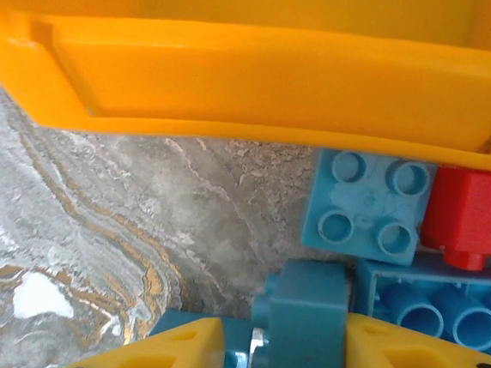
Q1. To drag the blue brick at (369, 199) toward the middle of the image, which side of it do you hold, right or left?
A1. left

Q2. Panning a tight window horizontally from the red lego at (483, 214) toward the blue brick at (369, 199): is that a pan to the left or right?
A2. left

